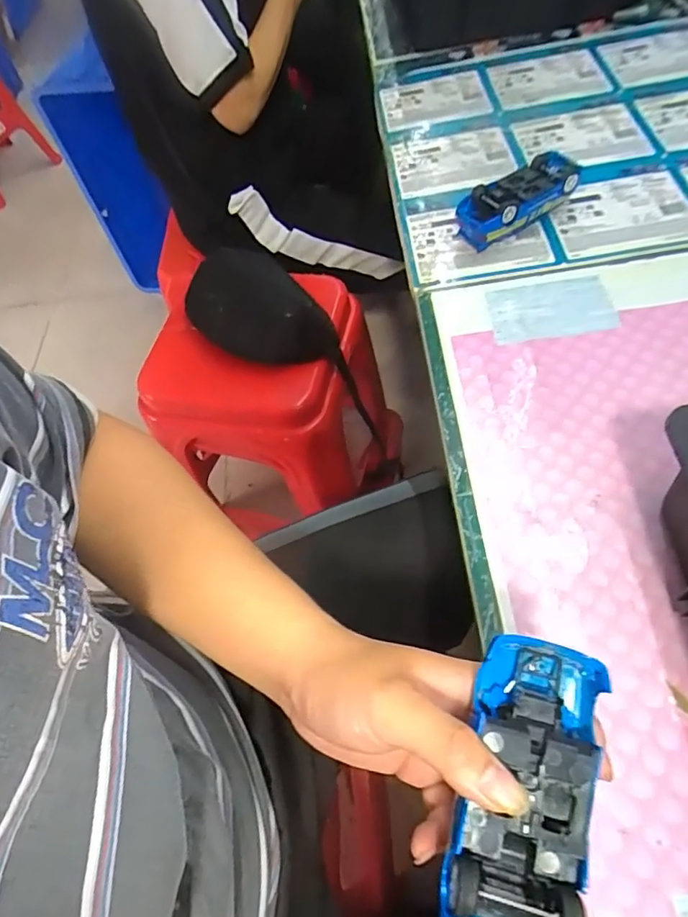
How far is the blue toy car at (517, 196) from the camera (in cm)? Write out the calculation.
Edge pixels: (457, 231), (581, 168)
Physical span ~ 14.6 cm
Span in pixels = sqrt((581 - 457)**2 + (231 - 168)**2) = 139 px
Focal length ~ 540 px
Distance from the camera = focal length * physical span / span in pixels = 540 * 14.6 / 139 = 56.7 cm
